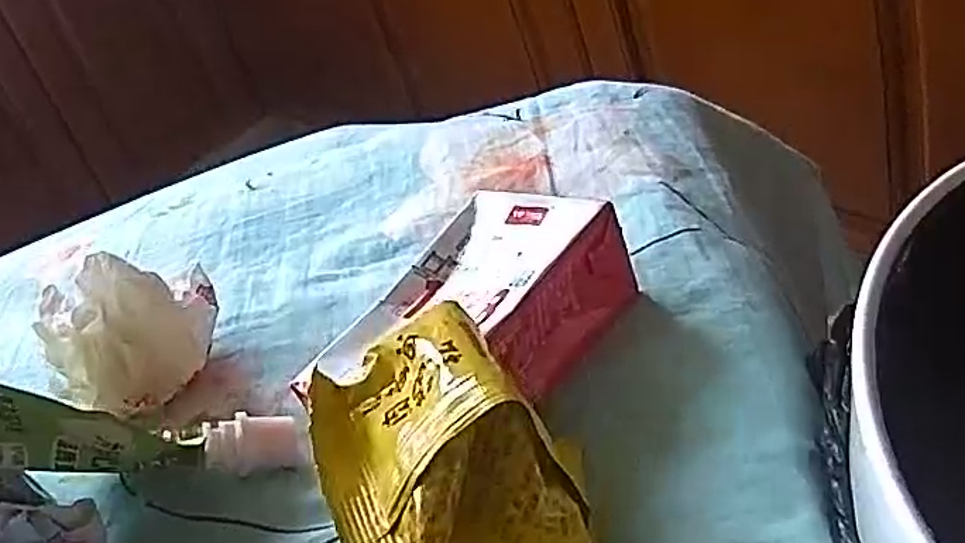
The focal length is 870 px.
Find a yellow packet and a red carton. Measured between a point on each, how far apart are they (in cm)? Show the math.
Yellow packet: pixel (440, 470), depth: about 16.0 cm
Red carton: pixel (542, 278), depth: about 20.5 cm
Gap across the image: about 4.8 cm
Depth gap = 20.5 - 16.0 = 4.5 cm
Total distance = sqrt(gap across the image^2 + depth gap^2) = sqrt(4.8^2 + 4.5^2) = 6.6 cm
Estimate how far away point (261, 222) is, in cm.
34.5
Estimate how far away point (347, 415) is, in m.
0.190
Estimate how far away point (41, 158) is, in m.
1.295
